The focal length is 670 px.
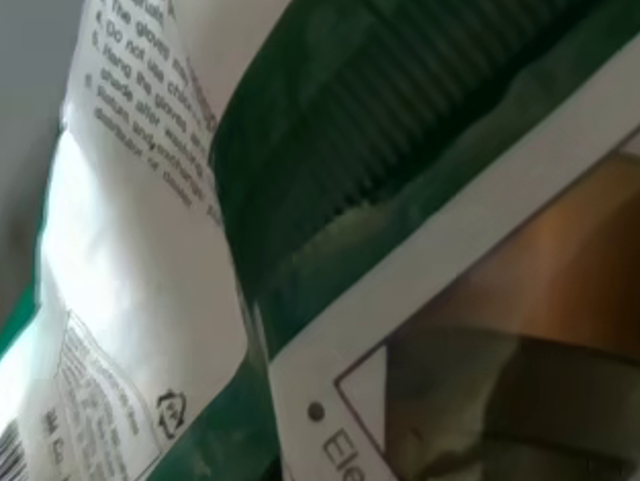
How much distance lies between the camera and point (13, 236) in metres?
0.379

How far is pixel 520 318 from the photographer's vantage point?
0.219ft

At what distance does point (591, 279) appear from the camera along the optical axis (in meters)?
0.066

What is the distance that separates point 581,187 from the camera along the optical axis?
2.55 inches

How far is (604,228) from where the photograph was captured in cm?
6.5

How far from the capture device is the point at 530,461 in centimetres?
6.7

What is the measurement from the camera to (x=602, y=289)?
66 mm
